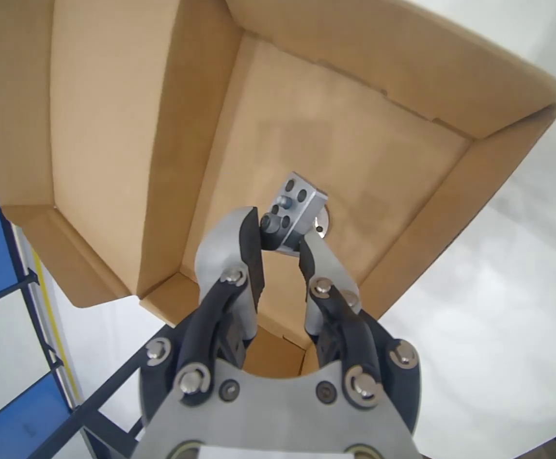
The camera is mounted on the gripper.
> how far away is the metal block seen at (296, 205) from the camera in this shot
[1] 8.3 inches [2] 4.9 inches
[2] 4.9 inches
> Which one is closer up, point (39, 457) or point (521, 200)?
[1] point (521, 200) [2] point (39, 457)
[1] point (521, 200)
> Could you work out the distance between the metal block seen at (296, 205) and point (521, 200)?
[1] 7.0 inches [2] 0.7 inches [3] 3.3 inches [4] 1.5 inches
[1] 7.0 inches
